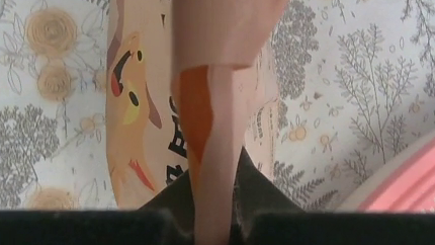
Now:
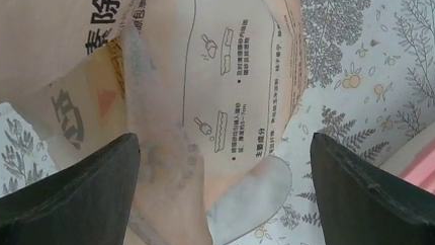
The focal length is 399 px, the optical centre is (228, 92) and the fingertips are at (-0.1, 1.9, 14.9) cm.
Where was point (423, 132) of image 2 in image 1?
[372, 176]
